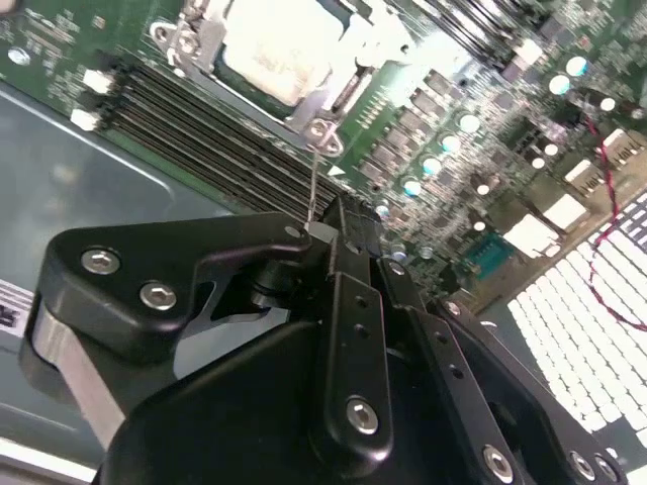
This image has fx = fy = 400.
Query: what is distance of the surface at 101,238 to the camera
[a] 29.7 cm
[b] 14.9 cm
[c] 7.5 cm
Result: [c] 7.5 cm
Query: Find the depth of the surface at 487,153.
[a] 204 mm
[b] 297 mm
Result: [a] 204 mm
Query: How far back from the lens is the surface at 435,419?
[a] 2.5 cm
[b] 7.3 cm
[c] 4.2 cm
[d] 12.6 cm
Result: [b] 7.3 cm
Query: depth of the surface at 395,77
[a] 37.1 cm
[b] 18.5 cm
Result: [b] 18.5 cm
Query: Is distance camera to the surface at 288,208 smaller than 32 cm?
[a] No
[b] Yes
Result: [b] Yes
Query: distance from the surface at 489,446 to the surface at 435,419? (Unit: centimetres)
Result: 1.0 cm
